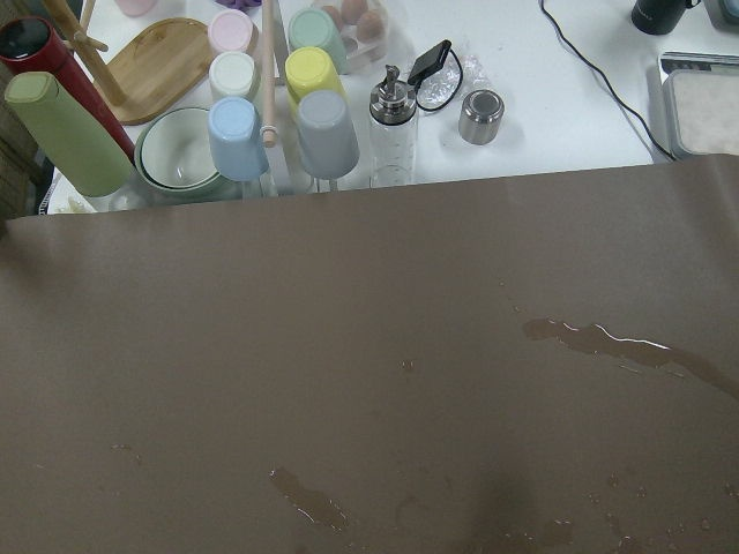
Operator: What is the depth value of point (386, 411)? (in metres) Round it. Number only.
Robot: 0.52
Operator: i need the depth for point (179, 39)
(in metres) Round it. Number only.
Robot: 0.84
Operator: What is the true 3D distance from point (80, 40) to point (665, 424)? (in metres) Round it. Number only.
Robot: 0.80
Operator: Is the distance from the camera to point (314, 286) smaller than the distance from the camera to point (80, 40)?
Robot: yes
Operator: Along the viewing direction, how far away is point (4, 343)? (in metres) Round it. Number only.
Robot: 0.56
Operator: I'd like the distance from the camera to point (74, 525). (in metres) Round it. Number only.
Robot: 0.49
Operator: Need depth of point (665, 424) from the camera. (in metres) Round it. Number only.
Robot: 0.51
